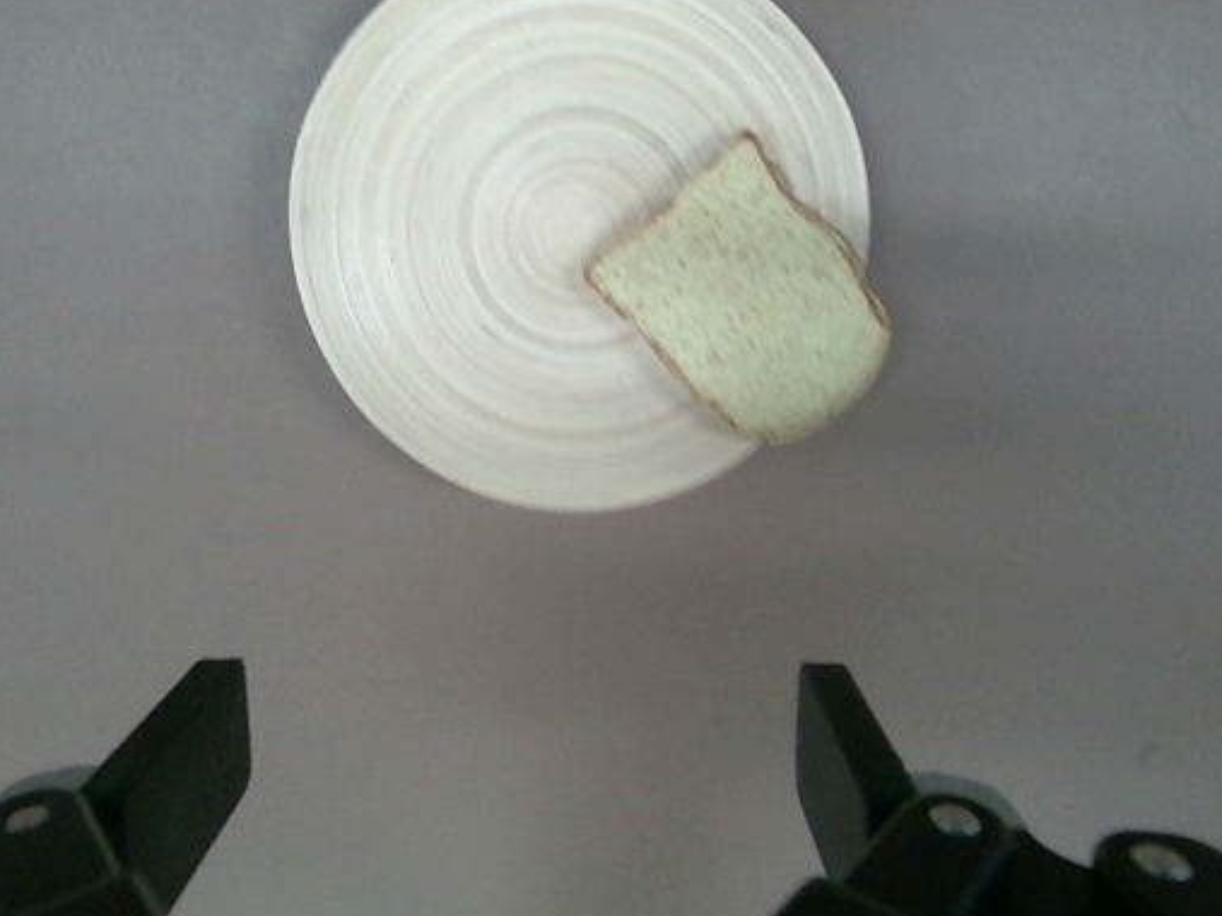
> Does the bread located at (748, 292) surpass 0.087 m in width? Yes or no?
Yes
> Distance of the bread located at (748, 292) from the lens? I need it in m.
0.490 m
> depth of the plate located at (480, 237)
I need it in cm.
51.5 cm
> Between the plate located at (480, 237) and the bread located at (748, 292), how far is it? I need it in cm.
14.8 cm
